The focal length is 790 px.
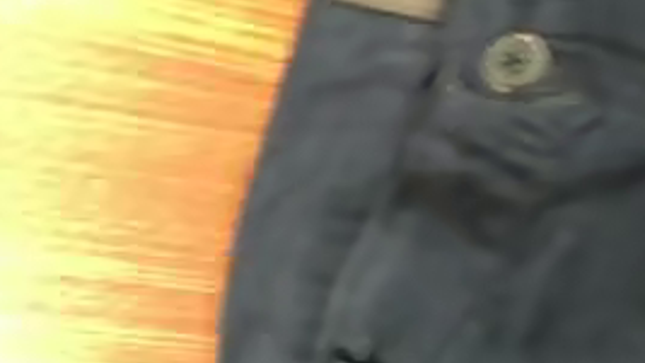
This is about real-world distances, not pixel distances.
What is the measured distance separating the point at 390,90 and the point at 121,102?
0.249 ft

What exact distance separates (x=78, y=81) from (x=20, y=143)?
0.081ft

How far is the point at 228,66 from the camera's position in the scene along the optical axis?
0.752 ft

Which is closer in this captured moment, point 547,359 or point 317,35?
point 317,35

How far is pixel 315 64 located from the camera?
22.9 centimetres

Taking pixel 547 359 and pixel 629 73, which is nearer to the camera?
pixel 629 73

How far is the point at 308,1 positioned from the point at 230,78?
0.102 feet

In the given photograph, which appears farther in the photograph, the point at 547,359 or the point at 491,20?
the point at 547,359

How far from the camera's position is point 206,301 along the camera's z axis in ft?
0.820

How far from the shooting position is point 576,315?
25.2 centimetres

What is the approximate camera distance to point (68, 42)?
0.227 meters

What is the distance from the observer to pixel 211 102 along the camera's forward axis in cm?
23.2

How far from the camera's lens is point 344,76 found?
23.0cm

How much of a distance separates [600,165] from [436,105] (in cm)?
5.6

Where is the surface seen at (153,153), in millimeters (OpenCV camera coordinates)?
(-47, -8, 236)

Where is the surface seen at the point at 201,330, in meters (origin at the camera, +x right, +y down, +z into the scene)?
(-0.036, 0.046, 0.253)

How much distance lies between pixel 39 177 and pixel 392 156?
0.101 m

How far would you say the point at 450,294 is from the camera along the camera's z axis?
25.0cm

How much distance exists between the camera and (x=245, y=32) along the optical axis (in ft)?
0.742

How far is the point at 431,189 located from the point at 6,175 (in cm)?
12.2

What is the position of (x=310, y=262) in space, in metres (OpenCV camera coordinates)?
(-0.003, 0.025, 0.246)
